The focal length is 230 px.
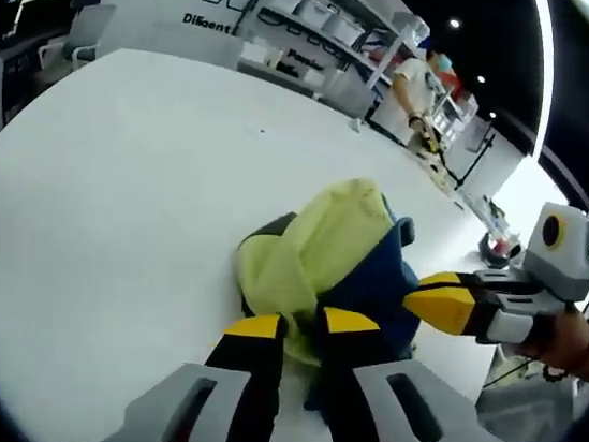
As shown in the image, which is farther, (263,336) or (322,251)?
(322,251)

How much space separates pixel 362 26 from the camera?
2.075 metres

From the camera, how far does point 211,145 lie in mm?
300

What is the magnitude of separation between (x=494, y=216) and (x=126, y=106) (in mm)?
4623

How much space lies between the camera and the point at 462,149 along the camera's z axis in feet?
11.983

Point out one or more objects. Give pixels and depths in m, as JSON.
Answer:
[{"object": "white table", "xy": [111, 199], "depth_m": 0.160}, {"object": "crumpled garment", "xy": [314, 259], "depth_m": 0.130}, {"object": "person", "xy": [413, 86], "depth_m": 1.251}]

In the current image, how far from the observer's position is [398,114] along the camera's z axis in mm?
1371

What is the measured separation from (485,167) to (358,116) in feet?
12.845

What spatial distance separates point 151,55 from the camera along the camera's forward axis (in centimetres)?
52.3

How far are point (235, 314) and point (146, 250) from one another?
8.7 centimetres

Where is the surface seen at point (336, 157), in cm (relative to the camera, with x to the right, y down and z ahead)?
(9.8, -14.9, 51.3)

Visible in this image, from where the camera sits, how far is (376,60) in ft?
7.152

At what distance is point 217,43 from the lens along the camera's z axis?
2.372ft

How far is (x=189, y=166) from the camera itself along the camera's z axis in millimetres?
244

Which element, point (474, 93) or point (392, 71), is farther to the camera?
point (474, 93)

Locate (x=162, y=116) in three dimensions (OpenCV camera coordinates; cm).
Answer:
(-21.2, -16.3, 29.0)

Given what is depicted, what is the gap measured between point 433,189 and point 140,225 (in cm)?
116.1

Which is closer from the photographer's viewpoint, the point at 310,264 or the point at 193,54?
the point at 310,264
